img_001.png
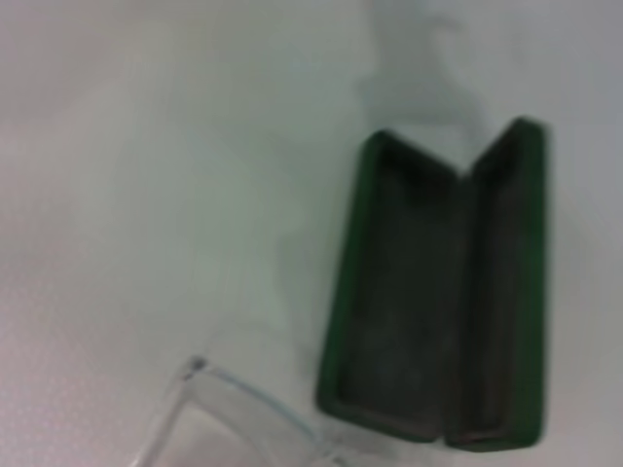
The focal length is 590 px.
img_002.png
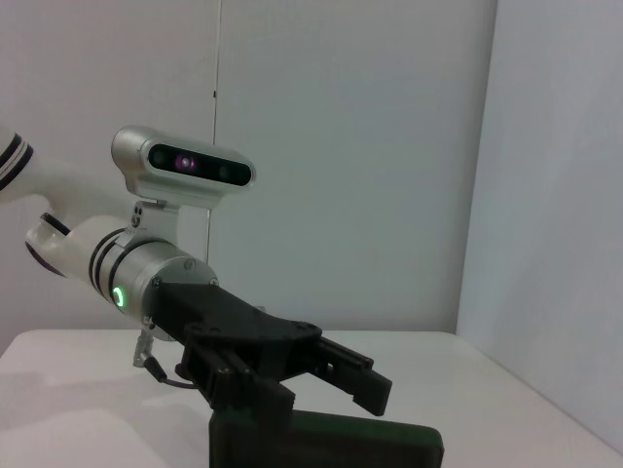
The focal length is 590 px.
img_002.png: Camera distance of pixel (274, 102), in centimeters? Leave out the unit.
71.6
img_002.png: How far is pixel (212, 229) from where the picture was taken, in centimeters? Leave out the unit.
73.5
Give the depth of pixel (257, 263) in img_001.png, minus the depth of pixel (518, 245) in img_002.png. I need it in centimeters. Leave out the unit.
-41.9
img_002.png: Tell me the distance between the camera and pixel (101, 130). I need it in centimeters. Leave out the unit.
67.6
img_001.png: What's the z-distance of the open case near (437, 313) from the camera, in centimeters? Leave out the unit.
33.1
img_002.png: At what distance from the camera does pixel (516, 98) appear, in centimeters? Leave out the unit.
71.8
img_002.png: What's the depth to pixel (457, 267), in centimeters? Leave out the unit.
83.5
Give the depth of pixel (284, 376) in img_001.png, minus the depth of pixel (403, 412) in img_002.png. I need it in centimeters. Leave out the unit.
-31.3
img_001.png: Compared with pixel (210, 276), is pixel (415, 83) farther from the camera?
yes
